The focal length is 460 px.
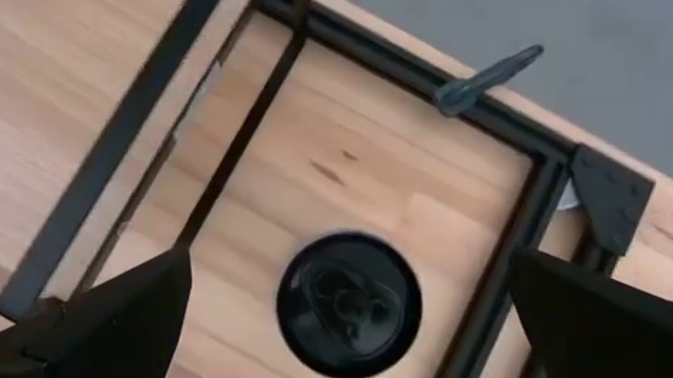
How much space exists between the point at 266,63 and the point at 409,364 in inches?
9.50

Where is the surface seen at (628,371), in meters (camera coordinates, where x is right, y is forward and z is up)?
(0.046, 0.075, -0.029)

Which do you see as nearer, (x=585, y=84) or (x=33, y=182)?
(x=33, y=182)

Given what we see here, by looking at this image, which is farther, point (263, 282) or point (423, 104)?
point (423, 104)

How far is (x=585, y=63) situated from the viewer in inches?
52.97

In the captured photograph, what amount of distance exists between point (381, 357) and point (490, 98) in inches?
7.84

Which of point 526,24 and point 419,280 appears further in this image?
point 526,24

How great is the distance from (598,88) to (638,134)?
0.168m

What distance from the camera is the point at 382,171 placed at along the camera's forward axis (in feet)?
1.120

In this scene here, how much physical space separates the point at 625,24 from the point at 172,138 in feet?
5.132

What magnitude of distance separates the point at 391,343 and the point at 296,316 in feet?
0.228

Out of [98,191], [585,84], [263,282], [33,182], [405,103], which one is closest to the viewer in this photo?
[98,191]

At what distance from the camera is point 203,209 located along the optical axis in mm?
322

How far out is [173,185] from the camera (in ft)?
1.061

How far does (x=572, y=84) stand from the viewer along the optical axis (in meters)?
1.332

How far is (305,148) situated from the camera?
1.106 feet

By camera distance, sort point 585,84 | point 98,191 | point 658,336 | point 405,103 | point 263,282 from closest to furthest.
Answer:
1. point 658,336
2. point 98,191
3. point 263,282
4. point 405,103
5. point 585,84

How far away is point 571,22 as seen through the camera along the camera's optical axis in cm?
135.8

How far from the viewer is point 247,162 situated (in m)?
0.331

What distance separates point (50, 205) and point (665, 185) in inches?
15.64

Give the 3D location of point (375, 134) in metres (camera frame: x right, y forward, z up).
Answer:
(0.028, 0.345, 0.041)

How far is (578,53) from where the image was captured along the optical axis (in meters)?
1.347

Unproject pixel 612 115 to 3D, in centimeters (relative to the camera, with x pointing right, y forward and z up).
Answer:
(77.6, 133.3, 20.6)
